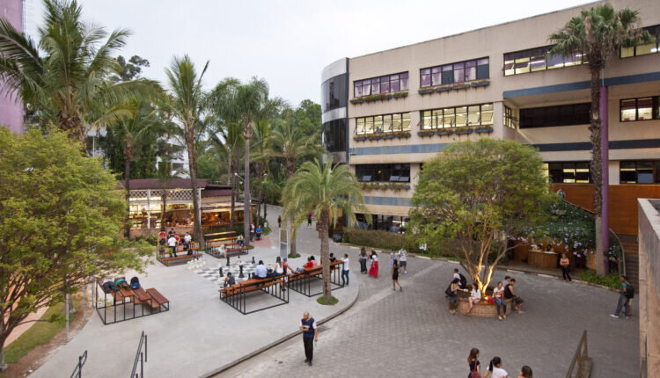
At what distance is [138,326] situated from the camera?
1222 cm

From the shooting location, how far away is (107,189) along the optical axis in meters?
9.34

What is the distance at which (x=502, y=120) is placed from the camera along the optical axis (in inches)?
968

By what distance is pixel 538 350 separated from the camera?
10852 mm

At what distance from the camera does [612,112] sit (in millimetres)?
23344

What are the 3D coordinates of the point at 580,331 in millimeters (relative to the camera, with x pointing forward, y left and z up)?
(12219, -8881, -5073)

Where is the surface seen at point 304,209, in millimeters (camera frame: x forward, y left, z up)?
(14977, 1129, -899)

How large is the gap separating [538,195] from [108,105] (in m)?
18.3

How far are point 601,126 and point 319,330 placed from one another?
725 inches

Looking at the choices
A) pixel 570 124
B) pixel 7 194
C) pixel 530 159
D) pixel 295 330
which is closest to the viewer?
pixel 7 194

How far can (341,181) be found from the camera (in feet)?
48.8

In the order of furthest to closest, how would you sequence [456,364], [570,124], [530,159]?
[570,124], [530,159], [456,364]

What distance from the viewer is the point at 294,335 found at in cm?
1193

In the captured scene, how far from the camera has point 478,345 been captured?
11.2 meters

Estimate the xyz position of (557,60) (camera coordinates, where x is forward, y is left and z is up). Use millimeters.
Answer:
(23031, -15211, 8620)

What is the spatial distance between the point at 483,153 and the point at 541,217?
3.88 metres

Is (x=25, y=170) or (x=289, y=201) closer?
(x=25, y=170)

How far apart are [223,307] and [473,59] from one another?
2422 centimetres

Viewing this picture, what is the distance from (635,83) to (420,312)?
19.2m

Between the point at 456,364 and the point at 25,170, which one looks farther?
the point at 456,364

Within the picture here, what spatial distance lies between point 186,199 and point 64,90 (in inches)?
871

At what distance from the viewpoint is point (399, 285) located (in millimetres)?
17188

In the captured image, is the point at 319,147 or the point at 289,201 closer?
the point at 289,201
